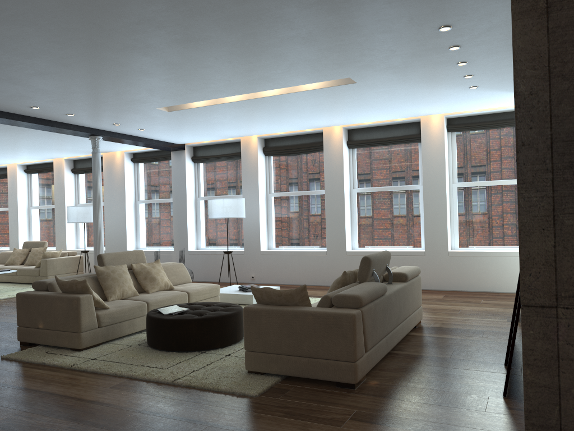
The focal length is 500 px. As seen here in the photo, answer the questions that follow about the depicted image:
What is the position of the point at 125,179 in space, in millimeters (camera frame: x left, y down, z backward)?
(3827, -842, -11763)

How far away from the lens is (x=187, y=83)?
602cm

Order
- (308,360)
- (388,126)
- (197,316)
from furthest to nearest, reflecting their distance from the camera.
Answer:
(388,126), (197,316), (308,360)

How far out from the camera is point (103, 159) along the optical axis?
12052 millimetres

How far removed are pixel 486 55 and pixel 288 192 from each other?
5510mm

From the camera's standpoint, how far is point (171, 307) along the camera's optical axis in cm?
544

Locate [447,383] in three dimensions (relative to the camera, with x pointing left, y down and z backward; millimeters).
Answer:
(-1252, 1314, -3890)

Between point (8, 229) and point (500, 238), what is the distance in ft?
42.4

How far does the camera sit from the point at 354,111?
7937mm

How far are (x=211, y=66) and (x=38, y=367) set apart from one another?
347 centimetres

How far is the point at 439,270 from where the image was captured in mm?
8571

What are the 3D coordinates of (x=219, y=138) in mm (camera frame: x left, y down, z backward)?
(1390, -1575, -10232)

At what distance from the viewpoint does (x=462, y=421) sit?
3181mm

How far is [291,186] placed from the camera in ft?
33.6

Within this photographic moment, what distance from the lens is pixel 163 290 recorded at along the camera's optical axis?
6762 millimetres

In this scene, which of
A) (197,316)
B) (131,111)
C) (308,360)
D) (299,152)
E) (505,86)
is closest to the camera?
(308,360)

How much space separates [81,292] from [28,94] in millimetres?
2798

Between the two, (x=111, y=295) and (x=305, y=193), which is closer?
(x=111, y=295)

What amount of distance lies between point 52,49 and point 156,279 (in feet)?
10.4

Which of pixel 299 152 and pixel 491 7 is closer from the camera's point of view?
pixel 491 7

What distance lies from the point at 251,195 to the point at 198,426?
285 inches

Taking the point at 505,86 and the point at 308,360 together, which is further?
the point at 505,86

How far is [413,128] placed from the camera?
9032 mm
